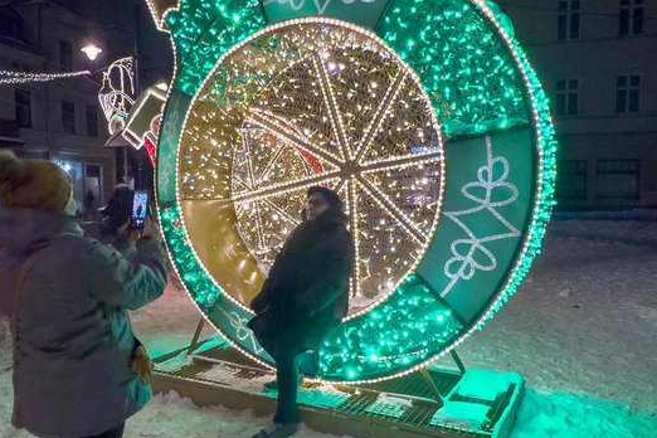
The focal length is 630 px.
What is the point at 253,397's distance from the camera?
4.87m

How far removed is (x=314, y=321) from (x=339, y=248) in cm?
56

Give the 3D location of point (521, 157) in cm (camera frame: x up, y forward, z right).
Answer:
(39, 409, 124)

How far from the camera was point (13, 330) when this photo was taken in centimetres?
259

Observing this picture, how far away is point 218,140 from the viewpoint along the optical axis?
5.72 m

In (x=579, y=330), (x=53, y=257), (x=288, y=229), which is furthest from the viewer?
(x=579, y=330)

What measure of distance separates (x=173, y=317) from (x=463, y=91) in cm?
568

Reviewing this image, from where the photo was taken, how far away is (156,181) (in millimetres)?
5560

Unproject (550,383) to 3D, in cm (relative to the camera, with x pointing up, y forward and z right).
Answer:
(-152, 575, 204)

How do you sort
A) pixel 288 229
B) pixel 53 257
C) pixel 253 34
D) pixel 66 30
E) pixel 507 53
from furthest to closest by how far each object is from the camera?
pixel 66 30
pixel 288 229
pixel 253 34
pixel 507 53
pixel 53 257

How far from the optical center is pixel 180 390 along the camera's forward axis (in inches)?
204

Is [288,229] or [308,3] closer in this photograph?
[308,3]

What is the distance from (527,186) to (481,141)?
0.43 metres

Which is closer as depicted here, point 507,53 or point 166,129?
point 507,53

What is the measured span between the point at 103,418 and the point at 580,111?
2994 centimetres

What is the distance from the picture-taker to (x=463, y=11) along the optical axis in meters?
4.23

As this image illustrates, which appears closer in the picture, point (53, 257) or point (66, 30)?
point (53, 257)

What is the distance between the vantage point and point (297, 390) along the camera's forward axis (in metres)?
4.68

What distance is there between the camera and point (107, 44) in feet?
126

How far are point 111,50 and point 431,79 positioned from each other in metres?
39.3

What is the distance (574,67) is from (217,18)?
90.0 ft

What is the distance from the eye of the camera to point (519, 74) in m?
4.09

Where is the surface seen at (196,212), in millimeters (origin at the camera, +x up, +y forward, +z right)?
(57, 5496, -1163)
